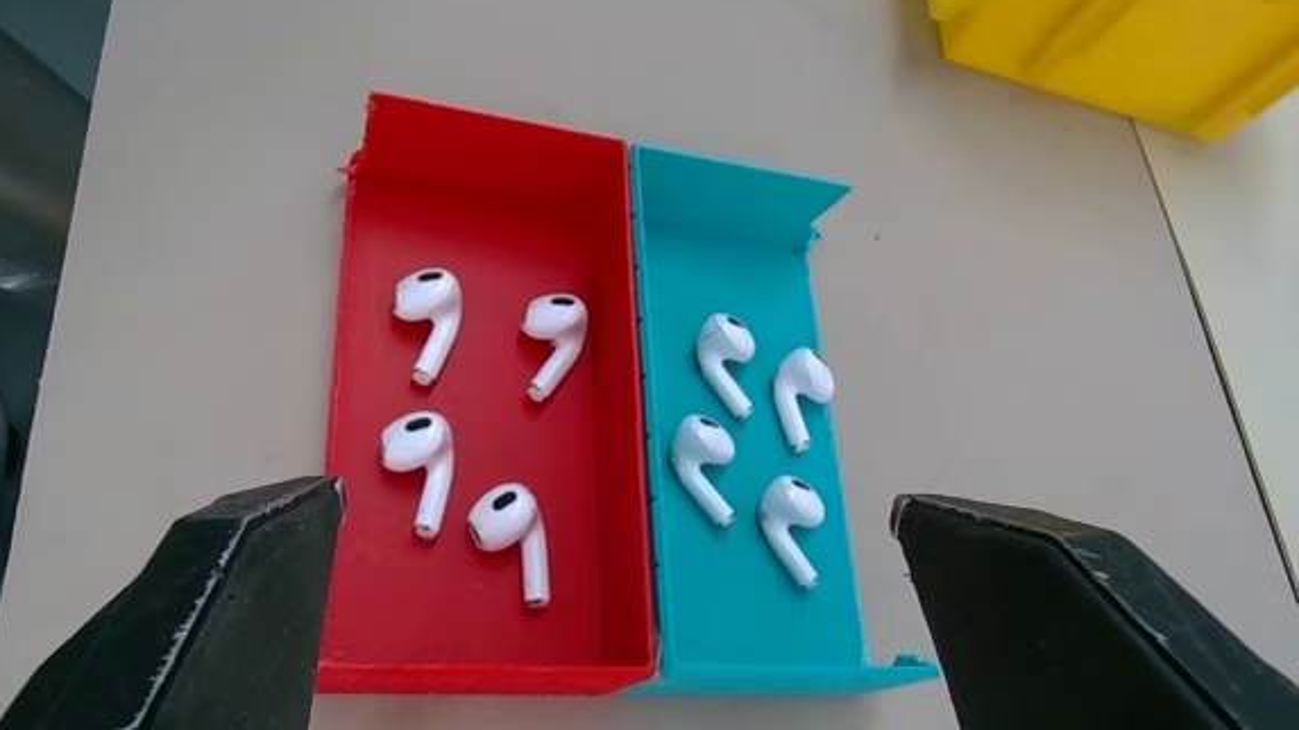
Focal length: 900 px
- Any idea how far the earbud located at (429,293) is from the red tray located at (506,202)? Round it. Say it as you would aloud.
- Two inches
- will need to grip the red tray located at (506,202), how wide is it
Round it. Say it as you would aloud.
- Three inches
